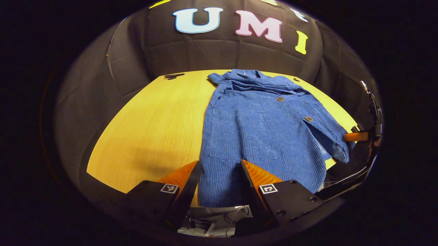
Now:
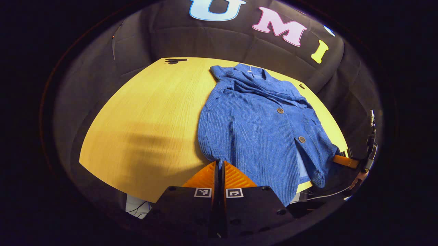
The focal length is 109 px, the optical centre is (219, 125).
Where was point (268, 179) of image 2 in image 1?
[290, 160]
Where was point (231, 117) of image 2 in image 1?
[235, 111]
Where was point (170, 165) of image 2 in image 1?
[182, 160]
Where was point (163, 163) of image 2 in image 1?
[175, 159]
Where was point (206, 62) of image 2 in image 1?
[203, 73]
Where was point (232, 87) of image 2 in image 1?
[231, 87]
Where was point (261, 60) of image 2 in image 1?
[253, 64]
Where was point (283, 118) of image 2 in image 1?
[285, 104]
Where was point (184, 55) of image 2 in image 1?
[180, 70]
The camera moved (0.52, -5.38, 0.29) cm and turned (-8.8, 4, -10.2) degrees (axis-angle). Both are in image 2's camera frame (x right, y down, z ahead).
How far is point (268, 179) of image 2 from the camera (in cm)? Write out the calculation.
Match in image 1: (290, 160)
Lens distortion: too large to triangulate
Estimated depth ~ 17.3 cm
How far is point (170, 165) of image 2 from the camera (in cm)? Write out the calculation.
Match in image 1: (182, 160)
Lens distortion: too large to triangulate
Estimated depth ~ 17.4 cm
